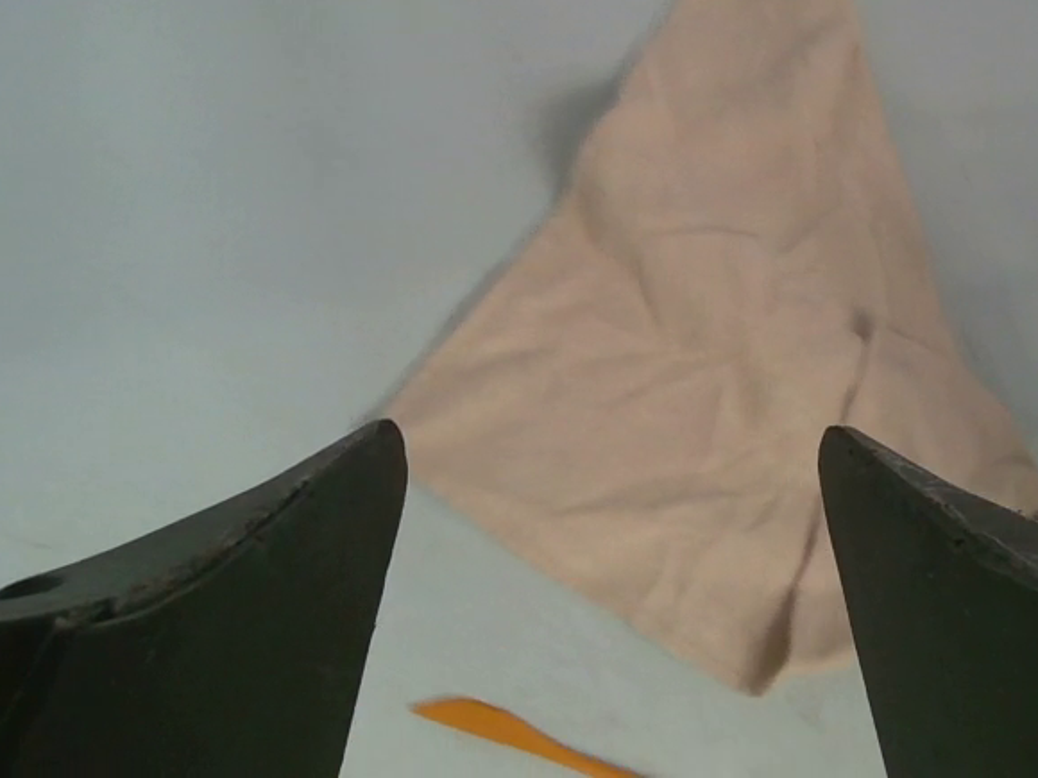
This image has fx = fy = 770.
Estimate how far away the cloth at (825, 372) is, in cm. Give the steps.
True span: about 35.3 cm
Endpoints: (567, 189), (1016, 509)
Span in pixels = sqrt((1016 - 567)^2 + (509 - 189)^2) = 551 px
Depth = focal length * true span / span in pixels = 770 * 35.3 / 551 = 49.3 cm
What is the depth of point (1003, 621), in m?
0.079
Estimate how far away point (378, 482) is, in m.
0.136
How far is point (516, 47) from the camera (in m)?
0.480
